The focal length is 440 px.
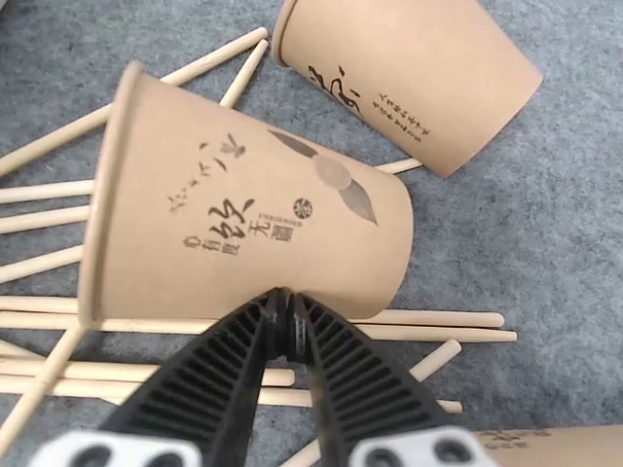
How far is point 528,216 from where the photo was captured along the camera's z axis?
7.66 inches

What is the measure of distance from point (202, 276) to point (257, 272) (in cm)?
1.4

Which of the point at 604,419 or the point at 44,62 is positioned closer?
the point at 604,419

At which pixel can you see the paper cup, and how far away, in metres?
[243, 213], 0.108 metres

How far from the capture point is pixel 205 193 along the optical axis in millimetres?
104

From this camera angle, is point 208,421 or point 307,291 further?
point 307,291

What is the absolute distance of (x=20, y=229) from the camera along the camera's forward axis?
164 millimetres

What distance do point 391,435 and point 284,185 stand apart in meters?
0.063

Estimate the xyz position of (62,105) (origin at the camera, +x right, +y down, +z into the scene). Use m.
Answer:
(-0.103, -0.051, 0.188)

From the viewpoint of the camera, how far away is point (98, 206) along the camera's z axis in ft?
0.304

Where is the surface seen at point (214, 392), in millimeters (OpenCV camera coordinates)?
(-19, 33, 89)

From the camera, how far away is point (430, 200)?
0.629 feet

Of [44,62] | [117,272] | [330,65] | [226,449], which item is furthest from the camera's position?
[44,62]

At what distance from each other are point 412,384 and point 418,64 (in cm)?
10.9

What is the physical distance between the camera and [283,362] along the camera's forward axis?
163mm

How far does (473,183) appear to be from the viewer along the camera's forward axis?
197 millimetres

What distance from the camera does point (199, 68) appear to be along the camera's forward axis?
197 millimetres

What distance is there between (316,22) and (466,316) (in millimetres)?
124
